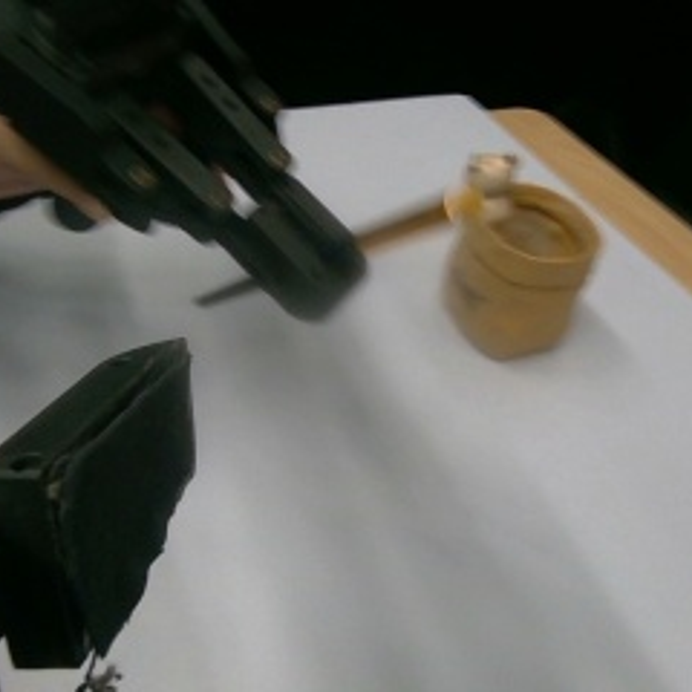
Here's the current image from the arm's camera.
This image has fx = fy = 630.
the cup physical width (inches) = 2.9
